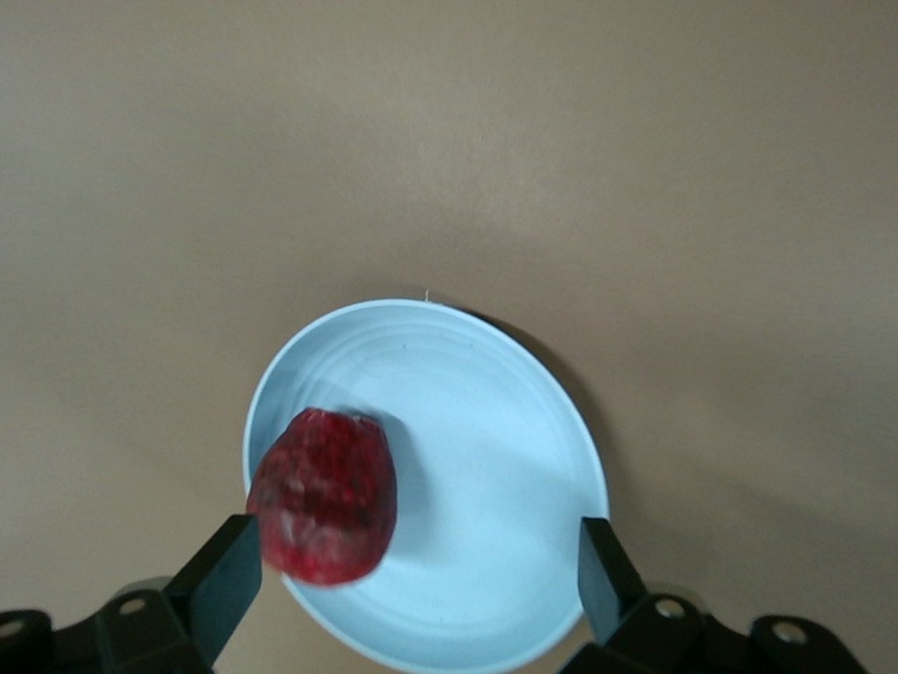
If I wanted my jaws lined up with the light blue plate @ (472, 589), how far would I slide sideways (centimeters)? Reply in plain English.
To be in line with the light blue plate @ (472, 589), the fingertips should slide 2 centimeters to the right.
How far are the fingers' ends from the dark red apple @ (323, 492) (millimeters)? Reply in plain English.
The gap from the gripper tips to the dark red apple @ (323, 492) is around 104 millimeters.
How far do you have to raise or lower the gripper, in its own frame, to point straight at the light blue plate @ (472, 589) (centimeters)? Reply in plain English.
The up/down offset of the light blue plate @ (472, 589) from the tool axis, in gripper coordinates, is 8 centimeters down.
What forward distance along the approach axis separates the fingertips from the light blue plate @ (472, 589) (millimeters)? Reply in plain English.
Only counting the approach direction, the light blue plate @ (472, 589) is forward of the fingertip plane by 115 millimeters.
